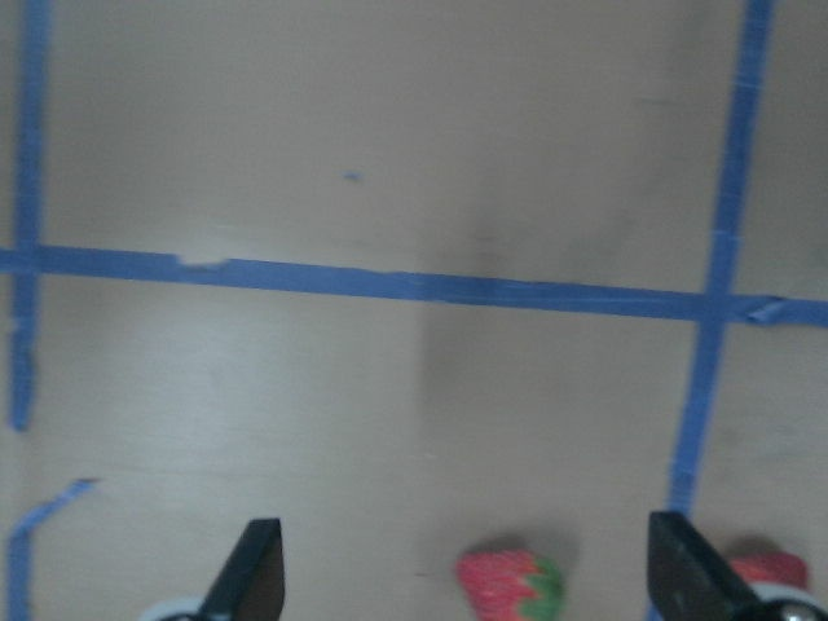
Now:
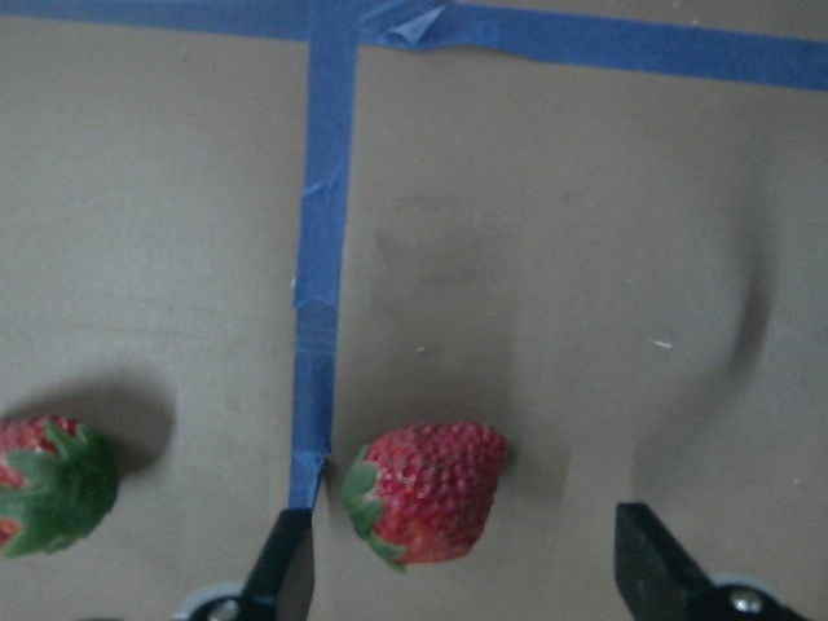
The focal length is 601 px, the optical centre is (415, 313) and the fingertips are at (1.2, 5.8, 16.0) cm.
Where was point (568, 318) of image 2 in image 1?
out of view
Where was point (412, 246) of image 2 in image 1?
[750, 438]
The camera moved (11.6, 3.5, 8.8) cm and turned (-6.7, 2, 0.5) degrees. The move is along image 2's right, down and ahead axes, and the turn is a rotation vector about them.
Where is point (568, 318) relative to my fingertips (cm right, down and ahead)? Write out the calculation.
Match in image 1: out of view, so can't triangulate
Depth ≈ 14.7 cm
Right of the camera = (x - centre x) * depth / focal length = (568 - 415) * 14.7 / 601 = 3.7 cm
Down from the camera = (y - centre y) * depth / focal length = (318 - 313) * 14.7 / 601 = 0.1 cm
From the fingertips = (right, down, depth) - fingertips = (3.7, 0.1, 14.7) - (1.2, 5.8, 16.0) = (2.5, -5.7, -1.3) cm
Would closing now pinch that exact spot? no
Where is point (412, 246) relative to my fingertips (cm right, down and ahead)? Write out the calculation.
Match in image 1: (750, 438)
Lens distortion: small
With the camera's turn undone = (750, 438) rotated by (6.7, -2, -0.5) degrees = (718, 362)
Shift in x = 718 - 412 = 306 px
Pixels from centre = 718 - 415 = 303 px
Depth = (focal length * move right - pixels from centre * move ahead) / shift = (601 * 11.6 - 303 * 8.8) / 306 = (6971.6 - 2666.4) / 306 = 4305.2 / 306 = 14.1 cm
Right of the camera = (x - centre x) * depth / focal length = (412 - 415) * 14.1 / 601 = -0.1 cm
Down from the camera = (y - centre y) * depth / focal length = (246 - 313) * 14.1 / 601 = -1.6 cm
From the fingertips = (right, down, depth) - fingertips = (-0.1, -1.6, 14.1) - (1.2, 5.8, 16.0) = (-1.3, -7.4, -1.9) cm
Would closing now pinch that exact spot? no
